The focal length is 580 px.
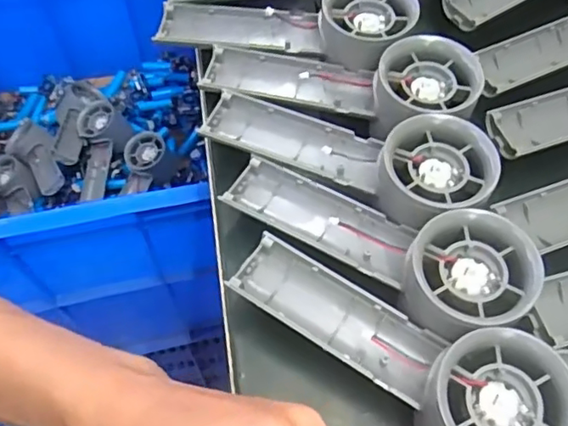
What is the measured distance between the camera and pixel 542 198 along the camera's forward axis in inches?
12.02

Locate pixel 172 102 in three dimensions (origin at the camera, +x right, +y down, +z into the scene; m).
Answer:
(-0.162, -0.162, 0.851)

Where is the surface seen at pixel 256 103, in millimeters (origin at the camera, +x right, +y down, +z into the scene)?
(-15, -63, 332)

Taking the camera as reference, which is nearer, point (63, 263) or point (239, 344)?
point (239, 344)

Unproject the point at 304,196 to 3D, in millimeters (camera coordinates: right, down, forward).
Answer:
(11, -9, 311)

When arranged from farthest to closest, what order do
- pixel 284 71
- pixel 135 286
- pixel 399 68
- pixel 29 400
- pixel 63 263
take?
1. pixel 135 286
2. pixel 63 263
3. pixel 284 71
4. pixel 399 68
5. pixel 29 400

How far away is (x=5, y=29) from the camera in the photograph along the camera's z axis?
31.63 inches

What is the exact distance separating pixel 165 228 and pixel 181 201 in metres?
0.06

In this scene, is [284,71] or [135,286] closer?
[284,71]

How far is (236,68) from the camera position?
359mm

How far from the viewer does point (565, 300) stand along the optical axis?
0.919 ft

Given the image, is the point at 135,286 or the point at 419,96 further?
the point at 135,286

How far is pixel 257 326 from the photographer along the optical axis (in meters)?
0.30

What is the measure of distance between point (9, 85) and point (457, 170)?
0.78 meters

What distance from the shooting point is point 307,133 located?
331 millimetres

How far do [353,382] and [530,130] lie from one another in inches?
6.99

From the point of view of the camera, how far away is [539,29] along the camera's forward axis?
368mm

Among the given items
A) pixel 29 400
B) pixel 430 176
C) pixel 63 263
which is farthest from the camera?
pixel 63 263

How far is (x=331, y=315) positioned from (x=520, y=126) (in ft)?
0.54

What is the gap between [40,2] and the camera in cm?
78.2

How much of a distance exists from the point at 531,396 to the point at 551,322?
5.6 cm

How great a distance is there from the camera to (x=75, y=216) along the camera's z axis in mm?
449
